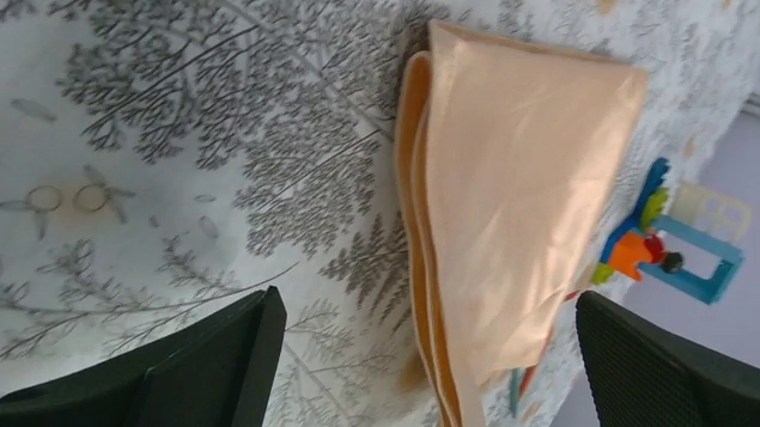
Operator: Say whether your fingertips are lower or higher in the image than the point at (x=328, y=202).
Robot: lower
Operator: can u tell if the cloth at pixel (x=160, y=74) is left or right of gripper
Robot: left
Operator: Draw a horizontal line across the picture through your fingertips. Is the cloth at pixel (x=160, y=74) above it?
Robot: yes
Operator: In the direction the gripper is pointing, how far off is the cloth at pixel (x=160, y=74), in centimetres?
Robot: 1.9
